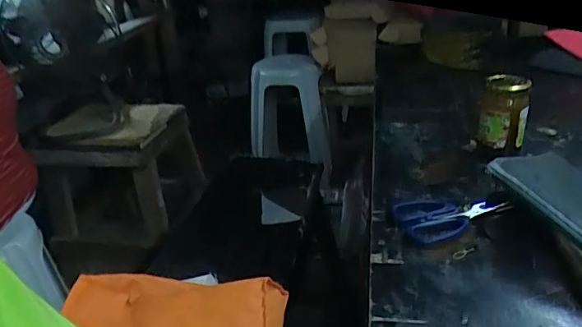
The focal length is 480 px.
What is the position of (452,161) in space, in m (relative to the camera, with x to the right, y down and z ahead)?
(0.228, -0.003, 0.670)

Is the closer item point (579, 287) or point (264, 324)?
point (579, 287)

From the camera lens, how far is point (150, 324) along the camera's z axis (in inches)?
28.23

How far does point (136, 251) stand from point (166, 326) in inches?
40.26

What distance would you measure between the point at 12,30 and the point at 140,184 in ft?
2.386

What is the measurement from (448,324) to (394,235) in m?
0.135

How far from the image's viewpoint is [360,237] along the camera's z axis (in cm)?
150.9

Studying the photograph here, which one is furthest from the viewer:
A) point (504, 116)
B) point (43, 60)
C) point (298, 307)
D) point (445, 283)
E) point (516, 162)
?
point (43, 60)

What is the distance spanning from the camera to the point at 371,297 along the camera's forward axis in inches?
17.97

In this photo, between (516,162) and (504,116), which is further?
(504,116)

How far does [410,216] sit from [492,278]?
0.118m

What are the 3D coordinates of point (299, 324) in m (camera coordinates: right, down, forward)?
(0.022, 0.415, 1.228)

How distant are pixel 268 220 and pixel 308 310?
1.143ft

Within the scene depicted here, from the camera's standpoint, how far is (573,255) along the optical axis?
440 millimetres

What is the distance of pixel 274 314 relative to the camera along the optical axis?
696 millimetres

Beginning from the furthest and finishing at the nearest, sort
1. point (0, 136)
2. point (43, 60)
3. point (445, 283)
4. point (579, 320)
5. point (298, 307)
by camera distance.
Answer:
point (43, 60)
point (298, 307)
point (0, 136)
point (445, 283)
point (579, 320)

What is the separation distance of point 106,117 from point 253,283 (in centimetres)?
128.4

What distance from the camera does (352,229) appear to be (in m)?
1.520

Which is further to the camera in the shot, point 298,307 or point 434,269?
point 298,307

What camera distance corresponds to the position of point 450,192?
60.4cm

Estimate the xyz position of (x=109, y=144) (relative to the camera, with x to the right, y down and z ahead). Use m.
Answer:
(-0.581, -0.062, 1.523)

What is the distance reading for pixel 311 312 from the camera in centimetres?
124.9

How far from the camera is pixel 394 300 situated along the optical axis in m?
0.448
